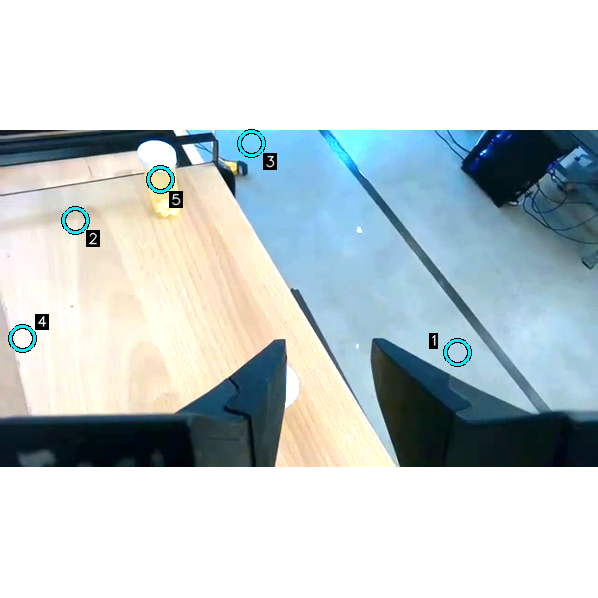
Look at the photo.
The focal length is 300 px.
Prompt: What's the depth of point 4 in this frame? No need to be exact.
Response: About 20 centimeters.

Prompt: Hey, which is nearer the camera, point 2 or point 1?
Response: Point 2.

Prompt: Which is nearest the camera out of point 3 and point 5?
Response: Point 5.

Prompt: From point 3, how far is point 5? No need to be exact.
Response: About 186 centimeters.

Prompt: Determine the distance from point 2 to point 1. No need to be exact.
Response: About 163 centimeters.

